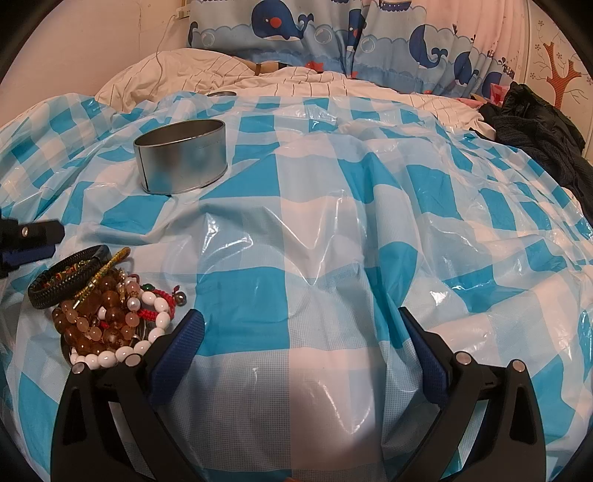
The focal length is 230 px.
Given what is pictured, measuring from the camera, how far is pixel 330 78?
693 mm

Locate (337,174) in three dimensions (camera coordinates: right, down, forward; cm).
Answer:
(3.1, -5.8, 17.1)

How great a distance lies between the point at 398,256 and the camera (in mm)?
115

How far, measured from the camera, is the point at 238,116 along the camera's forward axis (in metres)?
0.324

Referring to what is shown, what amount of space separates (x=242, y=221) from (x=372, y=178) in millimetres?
101

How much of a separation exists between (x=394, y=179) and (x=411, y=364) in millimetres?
132

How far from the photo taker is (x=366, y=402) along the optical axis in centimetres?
7.5

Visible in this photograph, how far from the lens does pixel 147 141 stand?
19.1 centimetres

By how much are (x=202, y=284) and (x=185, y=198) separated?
96 millimetres

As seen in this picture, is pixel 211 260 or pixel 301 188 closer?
pixel 211 260

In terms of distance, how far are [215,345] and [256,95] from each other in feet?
2.198

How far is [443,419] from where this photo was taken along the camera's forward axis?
3.9cm

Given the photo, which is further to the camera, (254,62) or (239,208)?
(254,62)

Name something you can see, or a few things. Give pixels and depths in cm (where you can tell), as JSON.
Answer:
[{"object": "crinkled plastic sheet", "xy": [333, 230], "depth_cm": 14.4}, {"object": "small flat metal lid", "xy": [221, 93]}]

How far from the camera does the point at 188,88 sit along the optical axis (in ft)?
1.915

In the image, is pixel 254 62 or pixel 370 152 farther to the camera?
pixel 254 62

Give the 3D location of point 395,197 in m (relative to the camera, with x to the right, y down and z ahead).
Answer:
(0.066, -0.034, 0.141)

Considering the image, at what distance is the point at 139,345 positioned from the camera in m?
0.081
